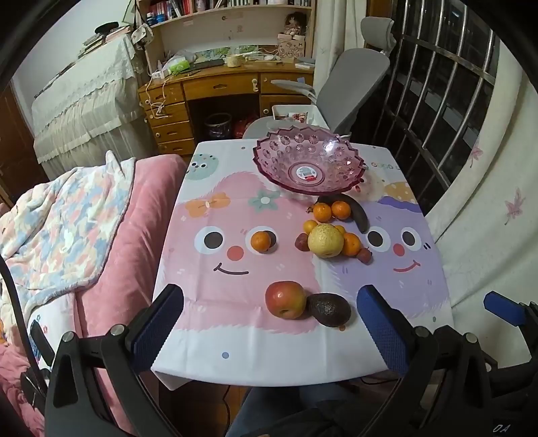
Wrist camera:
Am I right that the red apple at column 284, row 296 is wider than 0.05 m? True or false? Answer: true
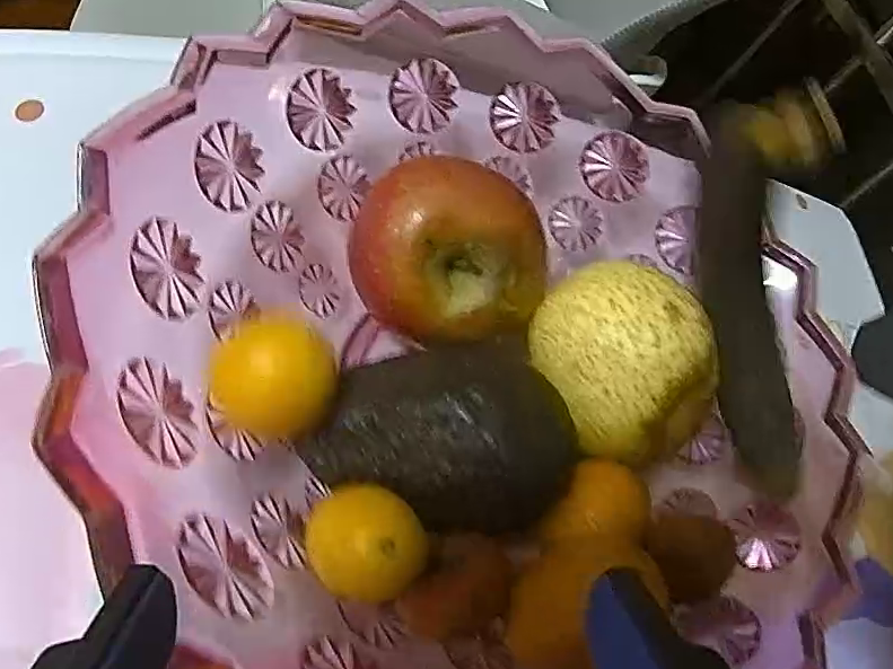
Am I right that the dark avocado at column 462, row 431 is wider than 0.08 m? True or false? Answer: false
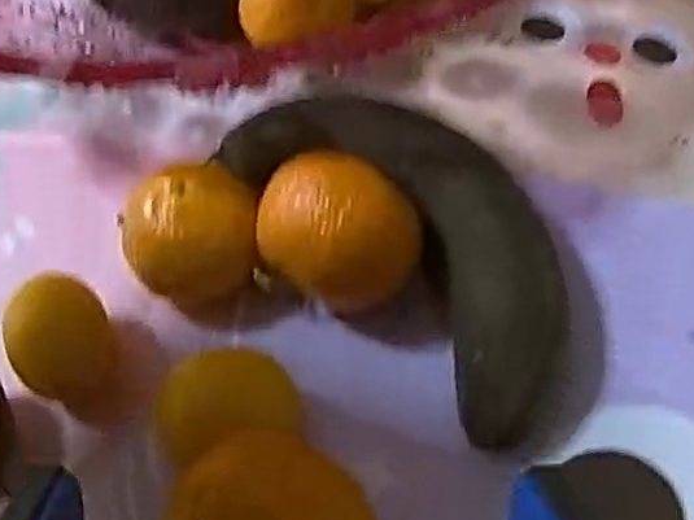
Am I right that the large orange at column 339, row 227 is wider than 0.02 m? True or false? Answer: true
